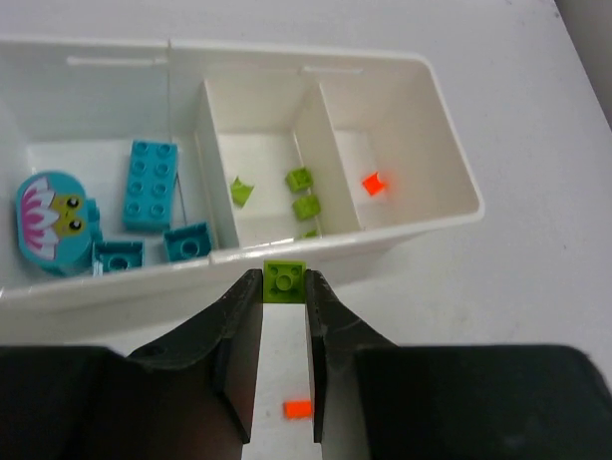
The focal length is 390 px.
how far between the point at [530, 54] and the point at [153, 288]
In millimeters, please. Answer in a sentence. In the real scene, the point at [530, 54] and the point at [153, 288] are separated by 575 mm, point to point.
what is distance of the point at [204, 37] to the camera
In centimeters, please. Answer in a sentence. Along the camera's viewing axis, the point at [204, 37] is 36.1 cm out.
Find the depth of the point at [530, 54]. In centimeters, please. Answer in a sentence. The point at [530, 54] is at a depth of 54.0 cm.
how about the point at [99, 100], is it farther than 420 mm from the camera No.
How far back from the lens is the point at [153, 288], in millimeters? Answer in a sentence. In this image, the depth of the point at [153, 288] is roughly 250 mm.
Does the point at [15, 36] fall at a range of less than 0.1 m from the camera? No.
